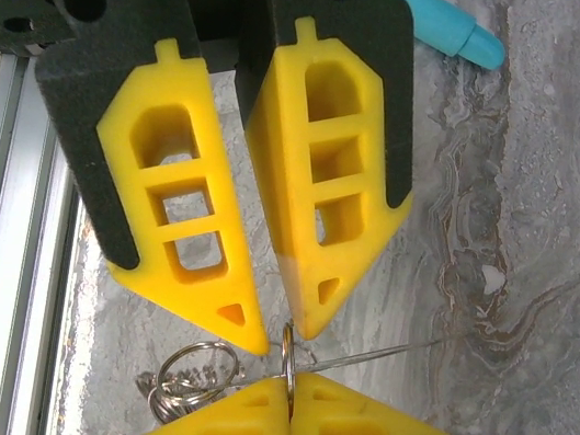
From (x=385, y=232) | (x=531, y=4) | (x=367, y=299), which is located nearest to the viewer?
(x=385, y=232)

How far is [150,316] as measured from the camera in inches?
10.63

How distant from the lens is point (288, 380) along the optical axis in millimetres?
85

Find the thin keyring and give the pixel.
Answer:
[286,356]

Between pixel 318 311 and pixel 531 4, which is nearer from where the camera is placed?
pixel 318 311

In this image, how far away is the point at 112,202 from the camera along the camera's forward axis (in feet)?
0.243

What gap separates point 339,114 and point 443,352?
0.817ft

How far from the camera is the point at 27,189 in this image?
0.934 ft

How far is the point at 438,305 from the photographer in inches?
11.75

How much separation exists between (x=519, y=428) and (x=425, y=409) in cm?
6.6

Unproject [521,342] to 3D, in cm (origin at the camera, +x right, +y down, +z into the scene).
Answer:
(16.3, 8.8, 29.9)

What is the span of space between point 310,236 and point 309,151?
0.017m

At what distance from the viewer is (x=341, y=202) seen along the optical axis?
0.094 m

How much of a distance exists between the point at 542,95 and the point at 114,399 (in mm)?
400

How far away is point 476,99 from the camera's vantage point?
1.164ft

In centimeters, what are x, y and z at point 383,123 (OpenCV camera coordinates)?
(1.8, -1.8, 8.4)

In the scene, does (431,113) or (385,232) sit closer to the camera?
(385,232)

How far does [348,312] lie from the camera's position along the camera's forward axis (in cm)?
28.8
